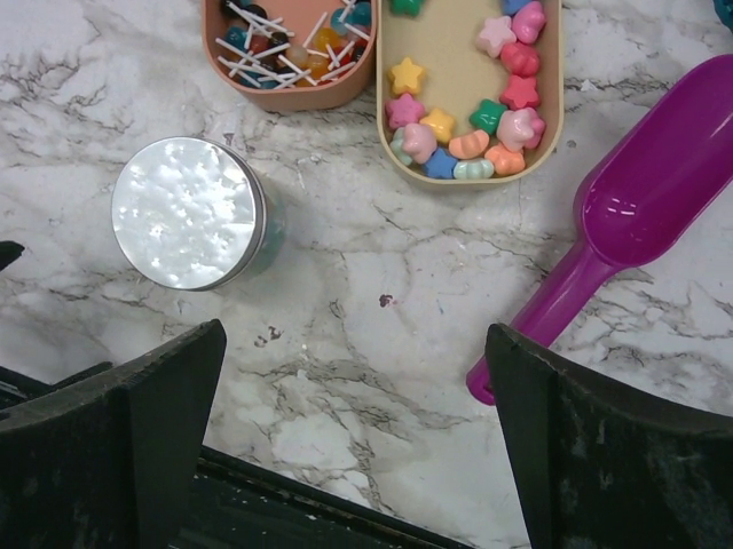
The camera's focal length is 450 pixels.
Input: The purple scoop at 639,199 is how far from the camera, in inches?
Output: Approximately 10.3 inches
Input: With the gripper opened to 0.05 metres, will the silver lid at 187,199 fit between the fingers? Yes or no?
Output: No
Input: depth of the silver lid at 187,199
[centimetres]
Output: Approximately 24.0 centimetres
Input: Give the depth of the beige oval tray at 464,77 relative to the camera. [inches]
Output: Approximately 11.1 inches
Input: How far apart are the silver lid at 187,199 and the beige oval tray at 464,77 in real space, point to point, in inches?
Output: Approximately 7.3 inches
